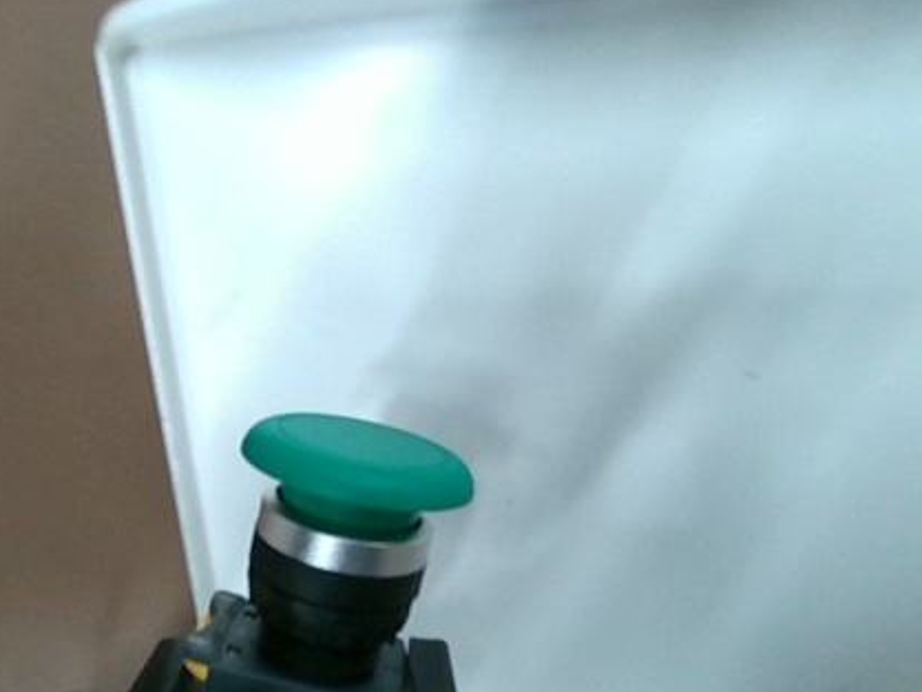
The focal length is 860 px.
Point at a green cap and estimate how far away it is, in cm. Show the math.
Position in the image: (359, 476)
Opposite edges: (246, 459), (471, 497)
Size in pixels = √((471 - 246)² + (497 - 459)²) = 228 px
Real size ≈ 3.7 cm
Distance = focal length × real size / size in pixels = 860 × 3.7 / 228 = 14.0 cm
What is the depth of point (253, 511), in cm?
28.8
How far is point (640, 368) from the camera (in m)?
0.25
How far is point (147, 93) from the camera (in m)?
0.25
